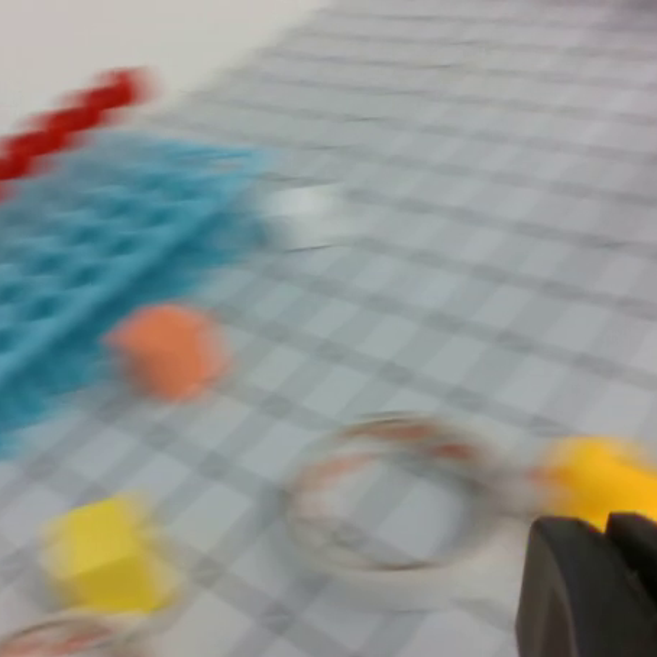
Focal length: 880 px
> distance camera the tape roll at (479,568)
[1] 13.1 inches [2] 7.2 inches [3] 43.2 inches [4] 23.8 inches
1
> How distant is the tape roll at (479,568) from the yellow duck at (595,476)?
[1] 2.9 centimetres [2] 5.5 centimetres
2
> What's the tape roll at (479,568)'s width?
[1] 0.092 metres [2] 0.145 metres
1
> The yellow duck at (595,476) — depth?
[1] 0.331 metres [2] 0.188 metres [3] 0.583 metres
1
